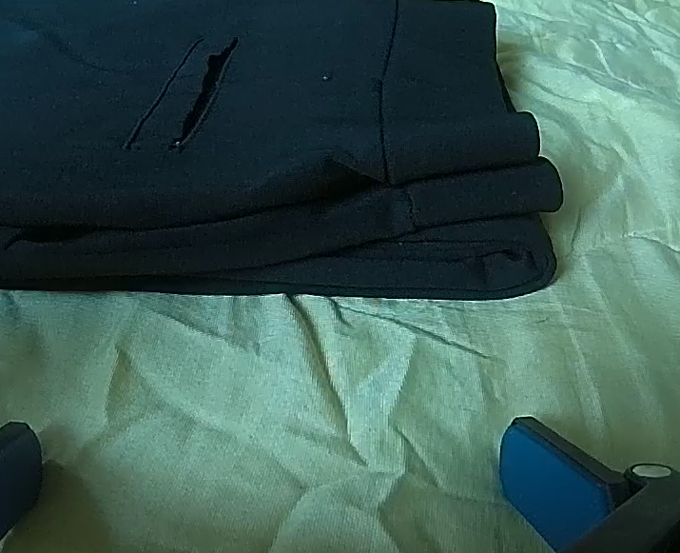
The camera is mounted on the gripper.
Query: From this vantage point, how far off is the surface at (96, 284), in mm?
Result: 178 millimetres.
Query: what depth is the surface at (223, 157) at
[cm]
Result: 18.1 centimetres.
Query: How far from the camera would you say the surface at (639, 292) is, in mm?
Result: 185 millimetres.
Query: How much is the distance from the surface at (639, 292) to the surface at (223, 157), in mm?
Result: 119 millimetres.
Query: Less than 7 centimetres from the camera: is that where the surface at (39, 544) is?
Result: Nope.
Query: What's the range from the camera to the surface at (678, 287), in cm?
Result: 18.7 centimetres.
